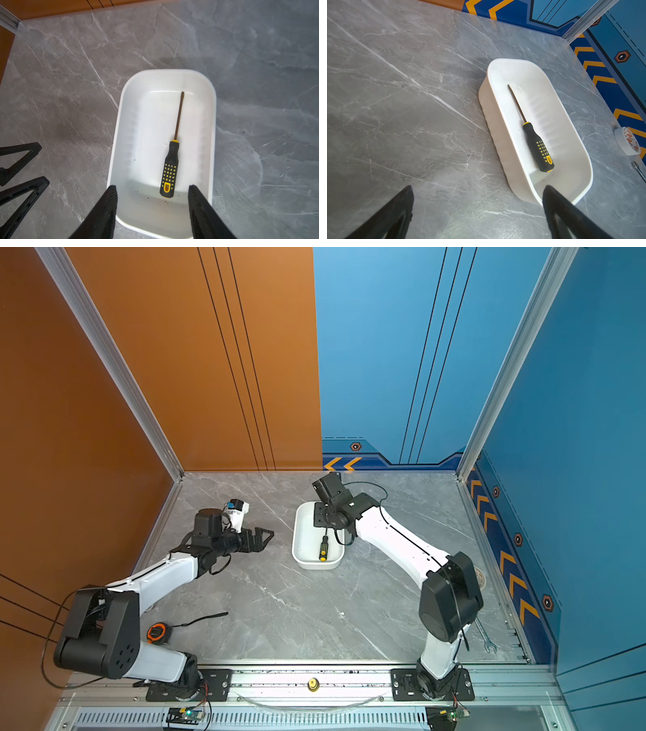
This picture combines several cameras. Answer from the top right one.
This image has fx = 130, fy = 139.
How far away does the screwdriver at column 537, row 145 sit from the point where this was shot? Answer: 27.4 cm
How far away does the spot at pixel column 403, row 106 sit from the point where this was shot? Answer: 20.1 cm
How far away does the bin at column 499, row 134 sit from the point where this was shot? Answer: 22.4 cm
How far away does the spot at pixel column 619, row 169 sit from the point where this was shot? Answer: 42.6 cm
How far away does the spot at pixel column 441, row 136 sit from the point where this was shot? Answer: 21.2 cm
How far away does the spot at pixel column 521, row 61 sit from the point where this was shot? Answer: 28.3 cm
